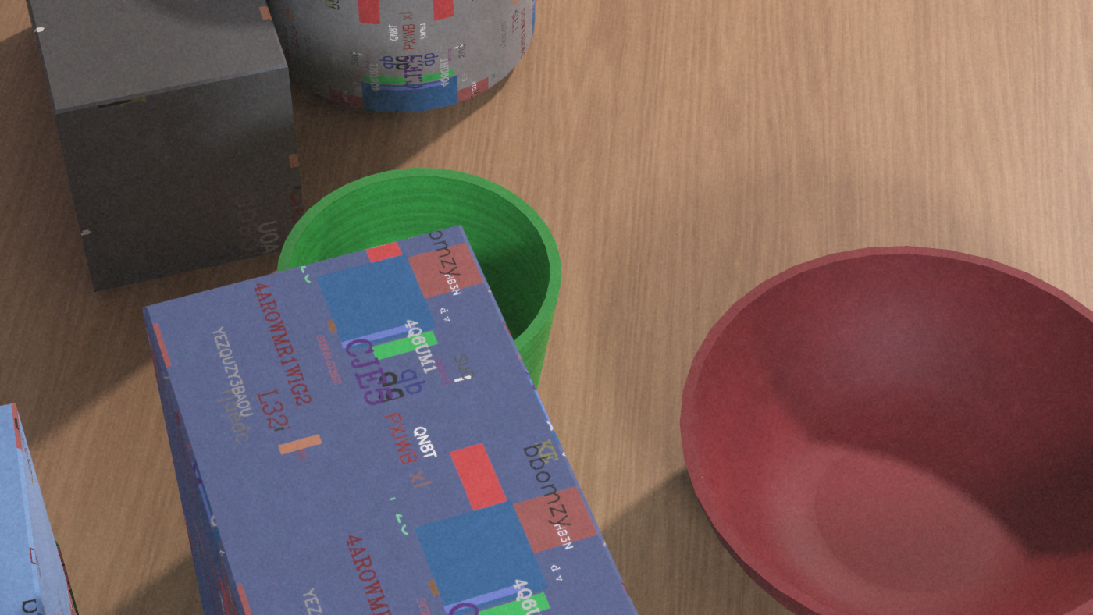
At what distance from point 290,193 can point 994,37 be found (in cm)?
25.1

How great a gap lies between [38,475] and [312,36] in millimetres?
167

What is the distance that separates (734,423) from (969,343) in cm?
7.5

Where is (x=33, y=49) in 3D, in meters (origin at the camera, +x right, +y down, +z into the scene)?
(-0.172, -0.086, 0.731)

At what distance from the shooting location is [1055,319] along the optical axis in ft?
2.016

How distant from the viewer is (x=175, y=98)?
0.613m

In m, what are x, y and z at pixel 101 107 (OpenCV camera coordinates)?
(-0.124, -0.056, 0.607)

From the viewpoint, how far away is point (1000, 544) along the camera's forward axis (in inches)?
23.76

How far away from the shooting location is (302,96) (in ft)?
2.357

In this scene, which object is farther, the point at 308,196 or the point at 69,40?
the point at 308,196

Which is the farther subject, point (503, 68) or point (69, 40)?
point (503, 68)

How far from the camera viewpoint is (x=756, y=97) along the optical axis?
72.1 centimetres

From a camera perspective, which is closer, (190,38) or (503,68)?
(190,38)

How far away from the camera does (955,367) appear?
631 mm

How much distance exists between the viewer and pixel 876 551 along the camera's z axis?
0.602 metres

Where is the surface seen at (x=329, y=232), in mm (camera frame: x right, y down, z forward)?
(-57, -20, 574)

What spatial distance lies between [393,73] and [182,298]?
31.8 centimetres

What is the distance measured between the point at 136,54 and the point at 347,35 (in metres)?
0.085

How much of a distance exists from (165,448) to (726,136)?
210 millimetres

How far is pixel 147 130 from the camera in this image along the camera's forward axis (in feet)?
2.031

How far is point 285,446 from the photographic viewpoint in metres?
0.363
